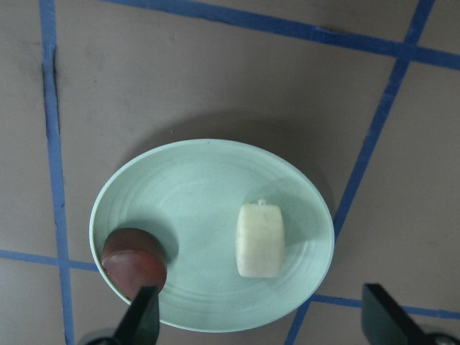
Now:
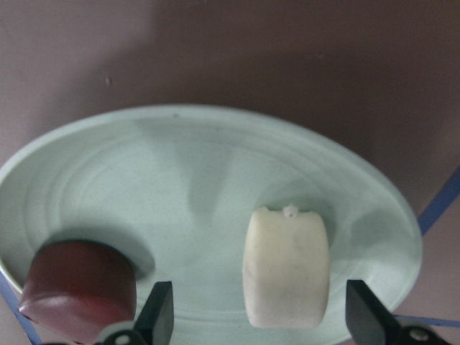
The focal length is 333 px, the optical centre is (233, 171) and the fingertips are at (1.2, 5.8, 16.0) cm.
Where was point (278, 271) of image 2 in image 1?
[255, 231]
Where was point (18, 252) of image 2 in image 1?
[100, 233]
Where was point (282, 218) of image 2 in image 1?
[257, 205]
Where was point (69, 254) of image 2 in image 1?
[131, 233]
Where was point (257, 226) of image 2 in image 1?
[244, 209]
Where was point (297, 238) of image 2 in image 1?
[265, 214]
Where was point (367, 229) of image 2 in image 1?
[304, 216]
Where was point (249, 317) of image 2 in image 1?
[238, 266]
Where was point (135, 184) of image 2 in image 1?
[176, 189]
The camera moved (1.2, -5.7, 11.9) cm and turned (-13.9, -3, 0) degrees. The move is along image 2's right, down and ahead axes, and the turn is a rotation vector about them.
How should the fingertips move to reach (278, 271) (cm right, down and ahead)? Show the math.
In image 1: (255, 231)
Lens distortion: small
With the camera's turn undone = (255, 231) rotated by (13.9, 3, 0) degrees = (272, 150)
Parallax in y = 150 - 271 = -121 px
Pixels from centre = 150 - 171 = -21 px
Depth = (focal length × move down - pixels from centre × move ahead) / parallax = (333 × (-5.7) - (-21) × 11.9) / (-121) = (-1898.1 - (-249.9)) / (-121) = -1648.2 / (-121) = 13.6 cm
Right of the camera = (x - centre x) × depth / focal length = (278 - 233) × 13.6 / 333 = 1.8 cm
Down from the camera = (y - centre y) × depth / focal length = (271 - 171) × 13.6 / 333 = 4.1 cm
Offset = (right, down, depth) - fingertips = (1.8, 4.1, 13.6) - (1.2, 5.8, 16.0) = (0.6, -1.7, -2.4) cm
Between the fingers? no
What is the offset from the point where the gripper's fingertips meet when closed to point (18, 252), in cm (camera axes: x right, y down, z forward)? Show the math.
In image 1: (100, 233)
Lens distortion: small
With the camera's turn undone = (100, 233) rotated by (13.9, 3, 0) degrees = (122, 151)
Parallax in x = 122 - 18 = 104 px
Pixels from centre = 122 - 233 = -111 px
Depth = (focal length × move right - pixels from centre × move ahead) / parallax = (333 × 1.2 - (-111) × 11.9) / 104 = (399.6 - (-1320.9)) / 104 = 1720.5 / 104 = 16.5 cm
Right of the camera = (x - centre x) × depth / focal length = (18 - 233) × 16.5 / 333 = -10.7 cm
Down from the camera = (y - centre y) × depth / focal length = (252 - 171) × 16.5 / 333 = 4.0 cm
Offset = (right, down, depth) - fingertips = (-10.7, 4.0, 16.5) - (1.2, 5.8, 16.0) = (-11.9, -1.8, 0.5) cm
Between the fingers? no
